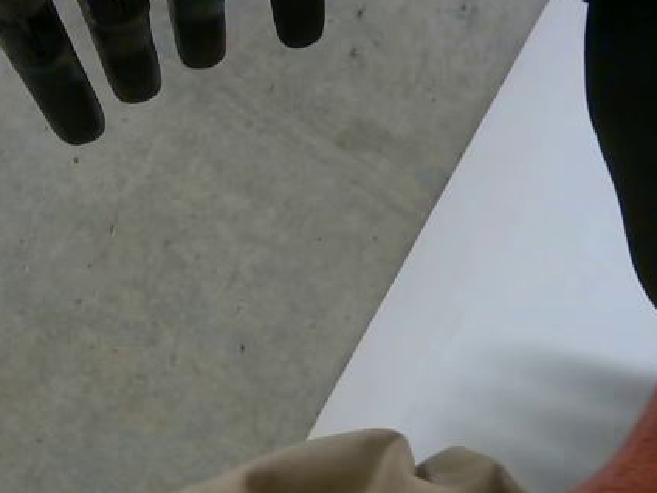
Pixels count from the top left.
Prompt: Range to pixel (222,303)?
Response: Somewhere near 22.7in.

Prompt: What's the depth of pixel (516,352) in this frame?
Response: Close to 14.0in.

Prompt: Pixel (386,262) or pixel (456,275): which one is nearer the camera?
Response: It looks like pixel (456,275) is nearer.

Prompt: Give the depth of pixel (115,222) relative to the camera.
Response: About 21.8in.

Prompt: is pixel (234,118) closer than 10in to the camera
Response: No

Prompt: distance camera pixel (188,385)
Response: Close to 22.2in.

Prompt: Straight-line distance, pixel (234,118) to pixel (115,222)?
Response: They're about 5.9in apart.

